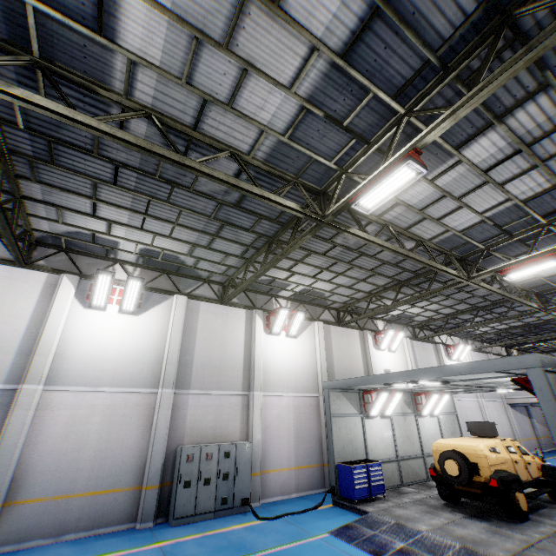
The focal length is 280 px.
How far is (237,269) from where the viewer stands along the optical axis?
12.7 meters

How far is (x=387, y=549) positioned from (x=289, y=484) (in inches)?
221

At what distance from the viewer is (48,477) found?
8.36m

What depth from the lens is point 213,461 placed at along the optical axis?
1022 cm

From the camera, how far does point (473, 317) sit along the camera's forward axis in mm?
19500

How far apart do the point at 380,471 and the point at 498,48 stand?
1354cm

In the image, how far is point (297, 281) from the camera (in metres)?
13.9

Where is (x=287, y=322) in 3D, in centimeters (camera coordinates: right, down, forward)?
(54, 244, 1516)

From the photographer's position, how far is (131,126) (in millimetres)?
6336

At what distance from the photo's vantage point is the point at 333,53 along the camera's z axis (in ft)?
16.5

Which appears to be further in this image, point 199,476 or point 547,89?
point 199,476

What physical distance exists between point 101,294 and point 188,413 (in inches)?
224

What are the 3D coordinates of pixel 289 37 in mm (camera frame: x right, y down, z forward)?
(205, -4199, 4859)

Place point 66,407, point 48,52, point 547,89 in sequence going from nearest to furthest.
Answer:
point 48,52 < point 547,89 < point 66,407

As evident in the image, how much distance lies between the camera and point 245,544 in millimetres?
7707

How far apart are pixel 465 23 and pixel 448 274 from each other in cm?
804

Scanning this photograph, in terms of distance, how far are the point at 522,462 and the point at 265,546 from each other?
958cm

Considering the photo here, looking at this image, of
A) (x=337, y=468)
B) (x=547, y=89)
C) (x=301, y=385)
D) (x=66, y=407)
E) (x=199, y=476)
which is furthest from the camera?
(x=301, y=385)

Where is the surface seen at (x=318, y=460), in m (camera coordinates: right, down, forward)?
(1.90, 8.58, 13.10)

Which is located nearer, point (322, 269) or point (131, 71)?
point (131, 71)

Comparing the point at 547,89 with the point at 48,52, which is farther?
the point at 547,89

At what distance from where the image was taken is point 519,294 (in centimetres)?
1405

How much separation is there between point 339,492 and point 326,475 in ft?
6.60
